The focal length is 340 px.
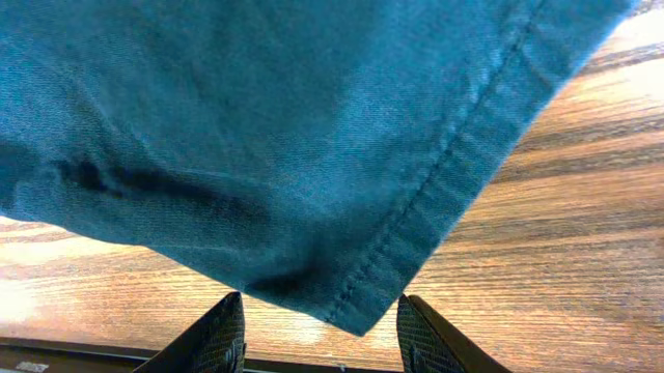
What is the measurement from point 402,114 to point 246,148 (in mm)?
40

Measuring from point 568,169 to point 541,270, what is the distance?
0.04 m

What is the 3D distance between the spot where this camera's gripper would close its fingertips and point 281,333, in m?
0.08

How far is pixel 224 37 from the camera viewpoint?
0.07m

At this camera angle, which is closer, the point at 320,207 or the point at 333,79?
the point at 333,79

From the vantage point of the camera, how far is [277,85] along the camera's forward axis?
0.249 feet

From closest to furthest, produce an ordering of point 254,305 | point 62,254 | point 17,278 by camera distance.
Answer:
point 254,305 → point 62,254 → point 17,278

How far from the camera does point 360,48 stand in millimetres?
67

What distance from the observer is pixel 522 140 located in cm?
7.2

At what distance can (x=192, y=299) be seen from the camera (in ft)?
0.55

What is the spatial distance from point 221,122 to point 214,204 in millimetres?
28

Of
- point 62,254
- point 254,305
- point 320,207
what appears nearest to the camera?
point 320,207

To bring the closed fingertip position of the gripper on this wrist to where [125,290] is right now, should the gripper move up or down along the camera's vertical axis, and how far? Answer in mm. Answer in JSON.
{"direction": "down", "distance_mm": 23}

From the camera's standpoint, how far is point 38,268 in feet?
0.64

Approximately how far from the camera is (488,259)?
0.10 metres

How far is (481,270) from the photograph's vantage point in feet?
0.33

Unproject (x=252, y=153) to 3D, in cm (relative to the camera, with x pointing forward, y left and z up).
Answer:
(8.8, 2.0, 0.8)

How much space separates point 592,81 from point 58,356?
0.39 meters

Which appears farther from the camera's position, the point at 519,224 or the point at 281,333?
the point at 281,333

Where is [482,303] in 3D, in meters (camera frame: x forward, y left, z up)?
(0.110, -0.051, -0.039)

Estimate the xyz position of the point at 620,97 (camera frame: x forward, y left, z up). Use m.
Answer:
(0.062, -0.055, 0.016)

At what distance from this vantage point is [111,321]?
221mm

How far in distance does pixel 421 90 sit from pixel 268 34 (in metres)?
0.03

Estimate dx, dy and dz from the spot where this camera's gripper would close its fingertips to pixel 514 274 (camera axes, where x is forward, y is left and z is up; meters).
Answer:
(0.003, -0.055, 0.009)

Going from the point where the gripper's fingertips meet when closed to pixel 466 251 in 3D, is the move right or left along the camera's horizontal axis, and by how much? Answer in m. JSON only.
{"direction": "right", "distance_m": 0.040}

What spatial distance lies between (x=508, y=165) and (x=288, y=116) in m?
0.05

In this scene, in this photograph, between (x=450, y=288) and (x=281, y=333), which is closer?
(x=450, y=288)
